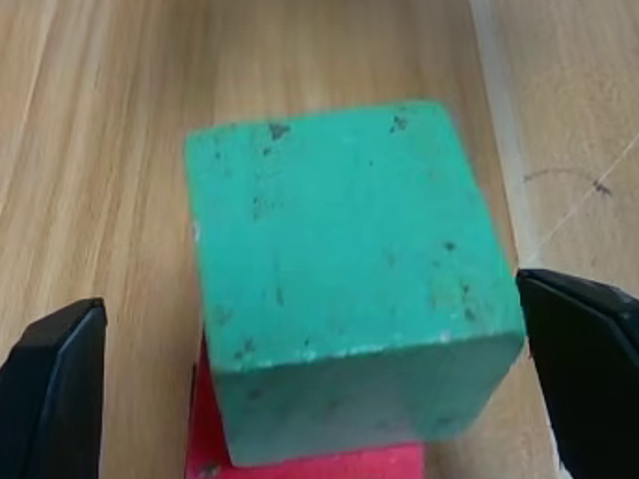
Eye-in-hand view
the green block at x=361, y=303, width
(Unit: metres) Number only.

0.040

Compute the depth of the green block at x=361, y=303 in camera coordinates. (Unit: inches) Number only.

3.7

